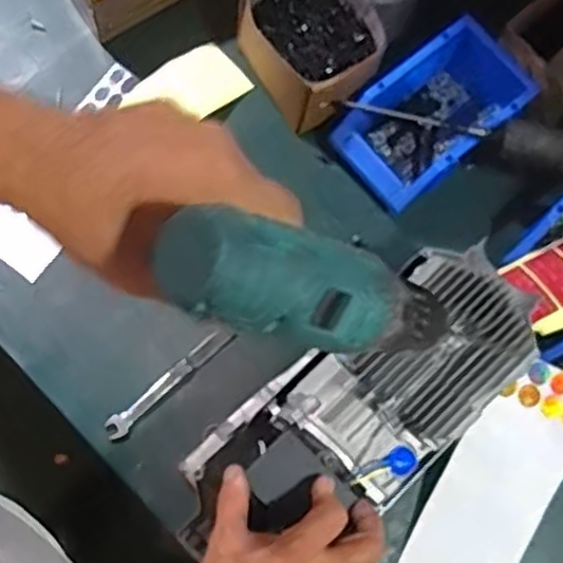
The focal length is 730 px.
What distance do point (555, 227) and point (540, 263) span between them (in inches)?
3.35

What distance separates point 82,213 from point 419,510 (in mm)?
557

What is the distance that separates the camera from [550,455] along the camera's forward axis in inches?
29.81

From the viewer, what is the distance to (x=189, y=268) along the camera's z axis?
288 millimetres

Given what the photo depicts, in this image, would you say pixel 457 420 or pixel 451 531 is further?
pixel 451 531

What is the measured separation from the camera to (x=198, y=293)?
287mm

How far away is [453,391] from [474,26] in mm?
422

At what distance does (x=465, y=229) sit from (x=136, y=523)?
84.3cm

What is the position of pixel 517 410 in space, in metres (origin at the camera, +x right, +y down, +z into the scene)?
(0.228, 0.133, 0.758)

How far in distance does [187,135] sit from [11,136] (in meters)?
0.077

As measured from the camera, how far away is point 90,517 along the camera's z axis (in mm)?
1344

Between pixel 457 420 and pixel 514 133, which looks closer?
pixel 457 420

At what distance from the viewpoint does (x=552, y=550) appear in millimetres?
769

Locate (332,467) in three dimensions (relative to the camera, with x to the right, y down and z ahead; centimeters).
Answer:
(3.9, 15.3, 59.1)

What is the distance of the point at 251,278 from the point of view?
11.49 inches

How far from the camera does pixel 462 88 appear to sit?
0.909 m

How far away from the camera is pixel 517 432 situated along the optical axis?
758mm

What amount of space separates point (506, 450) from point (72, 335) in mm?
458

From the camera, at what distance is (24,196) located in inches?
12.34

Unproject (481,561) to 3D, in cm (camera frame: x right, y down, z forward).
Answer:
(19.8, 28.6, 74.8)
